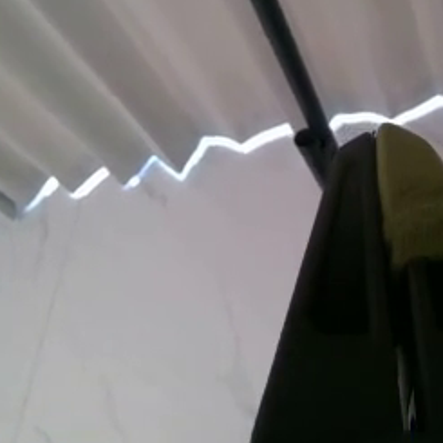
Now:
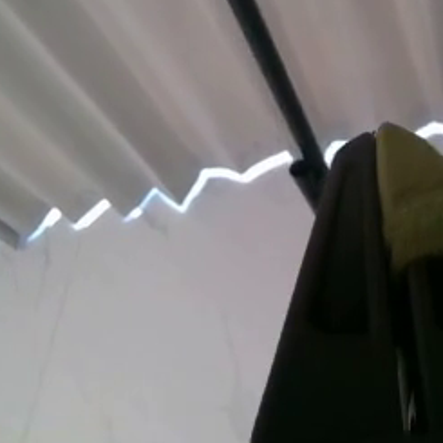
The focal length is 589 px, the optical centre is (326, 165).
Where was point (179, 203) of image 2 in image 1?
[179, 171]
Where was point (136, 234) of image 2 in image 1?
[135, 204]
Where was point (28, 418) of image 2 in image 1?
[27, 388]
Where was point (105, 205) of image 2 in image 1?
[104, 173]
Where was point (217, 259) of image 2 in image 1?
[218, 231]
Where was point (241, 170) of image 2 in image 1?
[241, 141]
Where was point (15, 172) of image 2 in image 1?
[11, 141]
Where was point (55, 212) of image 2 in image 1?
[52, 181]
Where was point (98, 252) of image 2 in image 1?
[97, 222]
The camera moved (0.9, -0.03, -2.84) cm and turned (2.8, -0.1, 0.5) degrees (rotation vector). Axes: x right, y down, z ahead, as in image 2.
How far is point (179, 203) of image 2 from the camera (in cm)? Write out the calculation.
Match in image 1: (179, 171)
Lens distortion: small
Without the rotation = (179, 171) rotated by (-2.8, 0.1, -0.5) degrees = (180, 201)
Parallax in y = 201 − 203 = -2 px, too small to triangulate
Depth by eye ≈ 168.3 cm
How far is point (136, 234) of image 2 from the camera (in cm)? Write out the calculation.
Match in image 1: (135, 204)
Lens distortion: small
Without the rotation = (135, 204) rotated by (-2.8, 0.1, -0.5) degrees = (136, 235)
Parallax in y = 235 − 234 = 1 px, too small to triangulate
Depth by eye ≈ 165.8 cm
